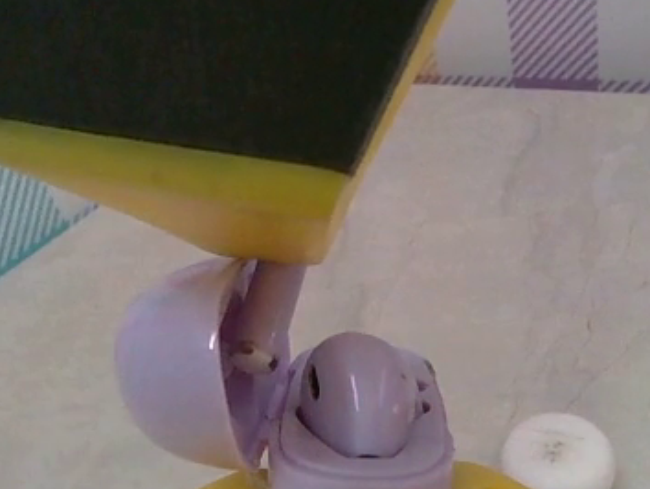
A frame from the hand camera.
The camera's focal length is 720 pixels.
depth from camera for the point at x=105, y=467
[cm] It's about 39.8 centimeters away.
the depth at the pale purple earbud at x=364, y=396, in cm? I'd estimate 7.2 centimeters.
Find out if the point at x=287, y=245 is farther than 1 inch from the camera yes
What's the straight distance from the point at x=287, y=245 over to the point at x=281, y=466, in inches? They're about 0.9 inches apart.
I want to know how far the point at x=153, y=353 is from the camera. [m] The camera is 0.073 meters from the point at x=153, y=353.
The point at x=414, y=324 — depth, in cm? It's 43.8 centimeters away.
